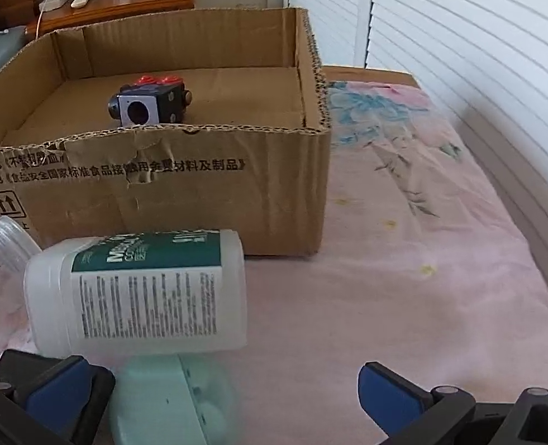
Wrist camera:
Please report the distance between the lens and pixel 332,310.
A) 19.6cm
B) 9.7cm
A
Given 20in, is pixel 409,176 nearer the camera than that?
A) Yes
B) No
A
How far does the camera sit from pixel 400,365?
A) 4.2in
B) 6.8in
B
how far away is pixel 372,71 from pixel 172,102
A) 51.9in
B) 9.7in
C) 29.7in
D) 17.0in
B
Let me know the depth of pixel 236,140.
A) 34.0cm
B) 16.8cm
B
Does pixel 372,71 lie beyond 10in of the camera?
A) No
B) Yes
B
